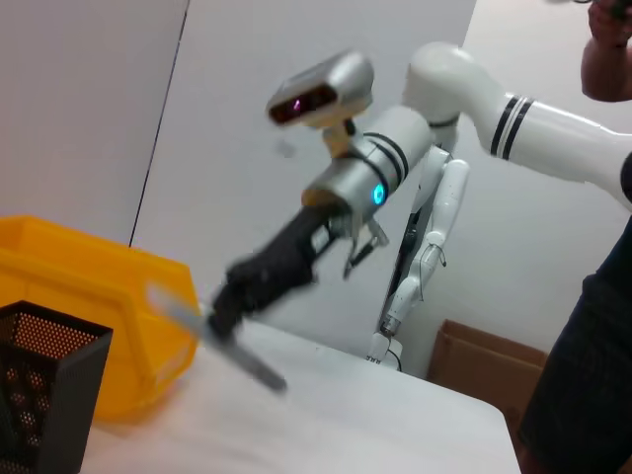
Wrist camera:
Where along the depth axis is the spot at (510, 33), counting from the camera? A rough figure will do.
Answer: Approx. 264 cm
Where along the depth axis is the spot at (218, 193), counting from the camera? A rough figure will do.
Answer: Approx. 91 cm
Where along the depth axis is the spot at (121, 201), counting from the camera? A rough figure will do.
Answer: Approx. 88 cm
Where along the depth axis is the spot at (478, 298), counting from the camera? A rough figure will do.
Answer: Approx. 293 cm
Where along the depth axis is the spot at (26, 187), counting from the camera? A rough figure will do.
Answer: Approx. 65 cm
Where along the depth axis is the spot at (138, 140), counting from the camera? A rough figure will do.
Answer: Approx. 87 cm
